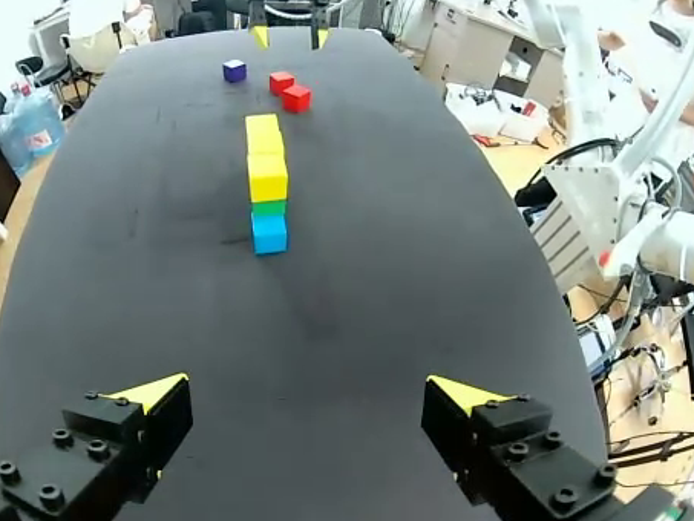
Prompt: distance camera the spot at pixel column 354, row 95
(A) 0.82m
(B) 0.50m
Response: (B) 0.50m

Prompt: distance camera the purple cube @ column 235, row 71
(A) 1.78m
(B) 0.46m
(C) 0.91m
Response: (B) 0.46m

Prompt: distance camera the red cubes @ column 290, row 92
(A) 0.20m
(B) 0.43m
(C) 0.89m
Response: (B) 0.43m

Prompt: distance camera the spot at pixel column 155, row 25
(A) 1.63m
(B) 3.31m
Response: (A) 1.63m

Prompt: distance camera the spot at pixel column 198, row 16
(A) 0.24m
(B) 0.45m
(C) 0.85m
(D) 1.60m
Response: (D) 1.60m

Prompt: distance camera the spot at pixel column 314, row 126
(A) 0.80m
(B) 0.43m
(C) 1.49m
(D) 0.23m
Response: (B) 0.43m

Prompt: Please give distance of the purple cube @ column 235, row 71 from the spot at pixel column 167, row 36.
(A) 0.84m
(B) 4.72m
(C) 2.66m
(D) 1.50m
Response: (C) 2.66m

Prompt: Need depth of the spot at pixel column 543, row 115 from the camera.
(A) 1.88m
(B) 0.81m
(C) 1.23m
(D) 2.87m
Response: (A) 1.88m

